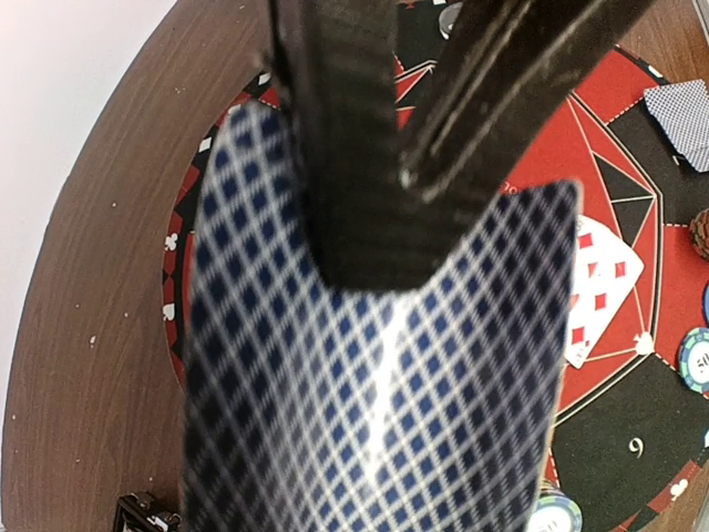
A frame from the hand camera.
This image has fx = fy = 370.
The spot at (224, 16) sits 36 cm from the camera.
As for the spot at (175, 441) and the spot at (120, 28), the farther away is the spot at (120, 28).
The distance between the camera and the spot at (676, 192) comes out to 21 cm.
Measured from the camera, the spot at (53, 212) is 35 cm away.
